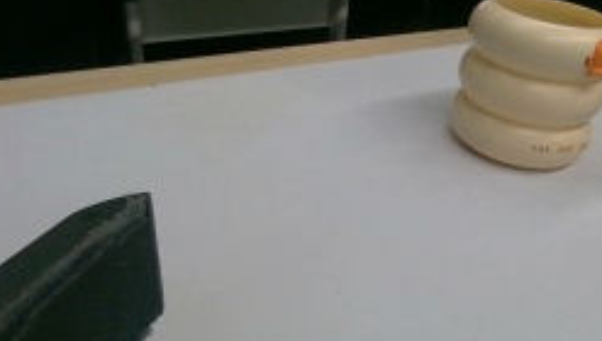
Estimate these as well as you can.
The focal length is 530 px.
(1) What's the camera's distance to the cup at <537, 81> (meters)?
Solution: roughly 0.314 meters
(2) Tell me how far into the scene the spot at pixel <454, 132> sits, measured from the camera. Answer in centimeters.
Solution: roughly 39.1 centimeters
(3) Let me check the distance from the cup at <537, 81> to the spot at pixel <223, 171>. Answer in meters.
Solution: roughly 0.201 meters
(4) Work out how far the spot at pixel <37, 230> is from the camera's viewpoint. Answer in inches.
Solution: roughly 10.5 inches
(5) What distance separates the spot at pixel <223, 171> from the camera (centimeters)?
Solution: roughly 32.3 centimeters
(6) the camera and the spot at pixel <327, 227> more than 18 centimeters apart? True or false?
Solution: true
